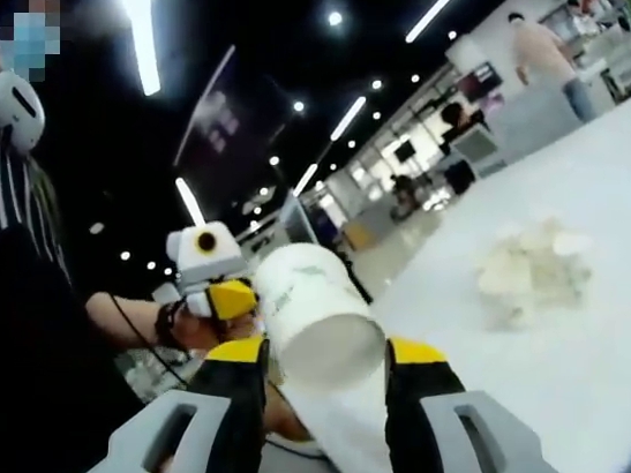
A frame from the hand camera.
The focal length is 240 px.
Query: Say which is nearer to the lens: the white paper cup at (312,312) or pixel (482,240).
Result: The white paper cup at (312,312).
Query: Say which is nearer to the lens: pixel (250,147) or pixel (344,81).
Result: Pixel (250,147).
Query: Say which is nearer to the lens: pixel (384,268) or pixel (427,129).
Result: Pixel (384,268).
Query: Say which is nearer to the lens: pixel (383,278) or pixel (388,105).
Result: Pixel (383,278).
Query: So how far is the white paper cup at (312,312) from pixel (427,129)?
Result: 5.55 m.
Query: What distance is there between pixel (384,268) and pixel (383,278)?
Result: 0.36 m.
